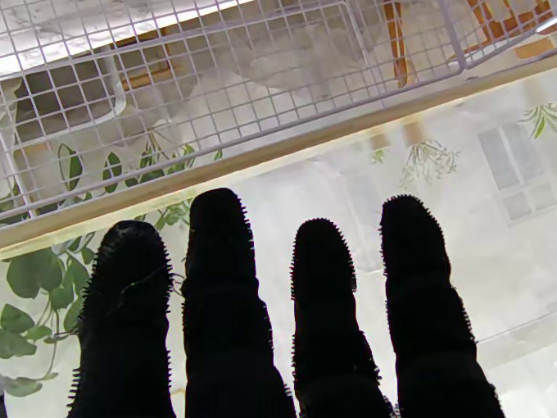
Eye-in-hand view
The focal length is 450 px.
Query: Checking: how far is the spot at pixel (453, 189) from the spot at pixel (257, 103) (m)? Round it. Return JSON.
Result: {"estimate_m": 0.33}
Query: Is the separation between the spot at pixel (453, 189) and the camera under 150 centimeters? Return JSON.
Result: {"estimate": true}
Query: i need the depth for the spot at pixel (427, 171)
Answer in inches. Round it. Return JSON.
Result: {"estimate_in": 26}
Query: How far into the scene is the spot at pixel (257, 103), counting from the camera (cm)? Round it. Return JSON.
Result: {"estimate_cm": 69}
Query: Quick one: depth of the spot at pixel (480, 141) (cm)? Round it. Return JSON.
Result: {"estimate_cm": 66}
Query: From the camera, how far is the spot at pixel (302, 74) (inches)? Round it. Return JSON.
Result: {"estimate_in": 27}
